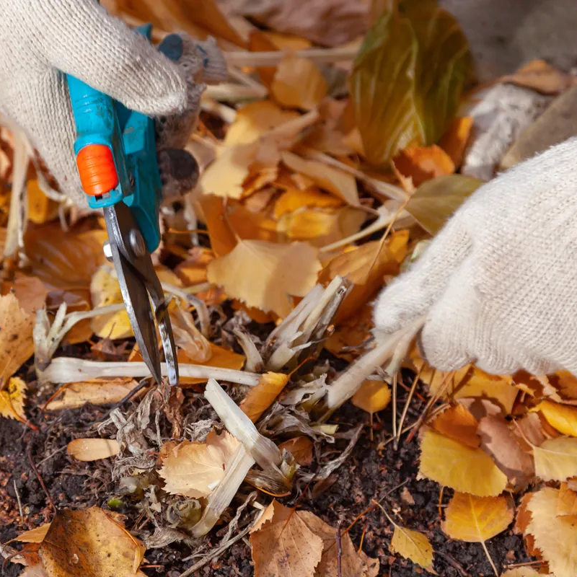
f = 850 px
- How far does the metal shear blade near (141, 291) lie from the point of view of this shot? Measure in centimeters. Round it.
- It's roughly 43 cm from the lens.
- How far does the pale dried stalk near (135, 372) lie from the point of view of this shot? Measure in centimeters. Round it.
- It's roughly 48 cm from the lens.
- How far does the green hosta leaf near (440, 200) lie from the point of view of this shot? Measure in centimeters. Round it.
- It's roughly 54 cm from the lens.
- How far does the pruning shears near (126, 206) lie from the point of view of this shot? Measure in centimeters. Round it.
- It's roughly 42 cm from the lens.
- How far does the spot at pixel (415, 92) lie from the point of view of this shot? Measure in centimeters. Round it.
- It's roughly 61 cm from the lens.
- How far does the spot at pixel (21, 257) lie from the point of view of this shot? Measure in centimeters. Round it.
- It's roughly 58 cm from the lens.
